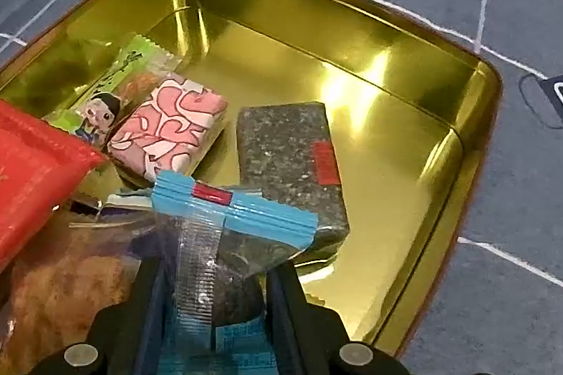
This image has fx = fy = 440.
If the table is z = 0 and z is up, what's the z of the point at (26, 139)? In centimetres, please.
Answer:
About 5.0 centimeters.
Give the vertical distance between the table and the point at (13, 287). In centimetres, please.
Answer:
About 4.4 centimeters.
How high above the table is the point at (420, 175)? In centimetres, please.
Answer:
About 0.0 centimeters.
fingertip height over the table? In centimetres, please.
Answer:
About 3.6 centimeters.
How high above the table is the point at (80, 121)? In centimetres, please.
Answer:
About 1.8 centimeters.
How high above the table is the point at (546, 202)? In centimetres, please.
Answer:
About 0.0 centimeters.
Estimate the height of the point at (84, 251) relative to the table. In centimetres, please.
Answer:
About 4.4 centimeters.
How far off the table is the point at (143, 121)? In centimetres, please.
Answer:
About 2.6 centimeters.
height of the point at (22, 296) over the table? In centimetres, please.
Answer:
About 4.6 centimeters.
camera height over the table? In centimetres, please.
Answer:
About 16.5 centimeters.
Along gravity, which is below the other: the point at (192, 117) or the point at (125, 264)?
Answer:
The point at (192, 117).
